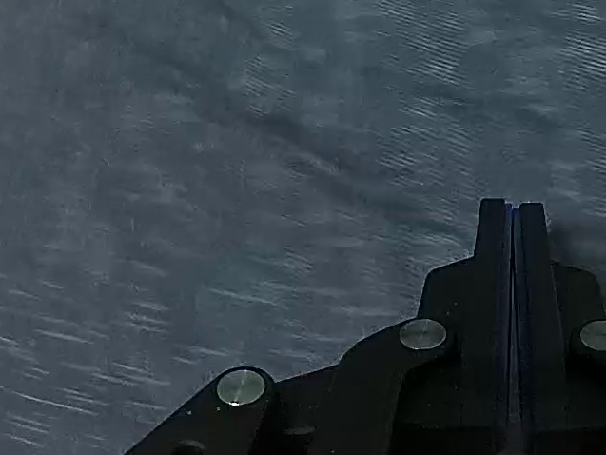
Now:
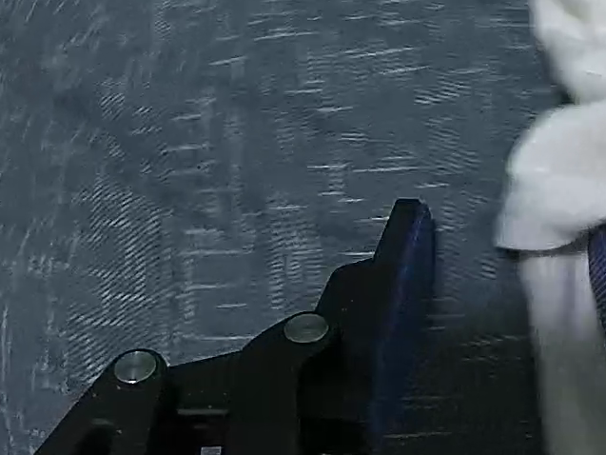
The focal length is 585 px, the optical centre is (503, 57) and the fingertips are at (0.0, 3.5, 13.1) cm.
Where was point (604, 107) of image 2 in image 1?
out of view
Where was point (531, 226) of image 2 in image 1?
out of view
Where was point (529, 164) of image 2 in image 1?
out of view
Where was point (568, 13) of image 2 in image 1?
out of view
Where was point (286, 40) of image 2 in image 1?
[492, 43]
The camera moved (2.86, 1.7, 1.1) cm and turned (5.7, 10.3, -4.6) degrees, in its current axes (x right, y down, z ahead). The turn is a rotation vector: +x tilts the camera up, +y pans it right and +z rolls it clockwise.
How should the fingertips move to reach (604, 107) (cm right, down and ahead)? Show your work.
Same point in image 1: out of view, so can't triangulate
Depth: about 14.7 cm
Right of the camera = (x - centre x) * depth / focal length = (604 - 503) * 14.7 / 585 = 2.5 cm
Down from the camera = (y - centre y) * depth / focal length = (107 - 57) * 14.7 / 585 = 1.3 cm
From the fingertips = (right, down, depth) - fingertips = (2.5, 1.3, 14.7) - (0.0, 3.5, 13.1) = (2.5, -2.2, 1.6) cm
Between the fingers? no
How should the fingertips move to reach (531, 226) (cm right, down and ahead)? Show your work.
Same point in image 1: out of view, so can't triangulate
Depth: about 13.2 cm
Right of the camera = (x - centre x) * depth / focal length = (531 - 503) * 13.2 / 585 = 0.6 cm
Down from the camera = (y - centre y) * depth / focal length = (226 - 57) * 13.2 / 585 = 3.8 cm
From the fingertips = (right, down, depth) - fingertips = (0.6, 3.8, 13.2) - (0.0, 3.5, 13.1) = (0.6, 0.3, 0.1) cm
Between the fingers? yes
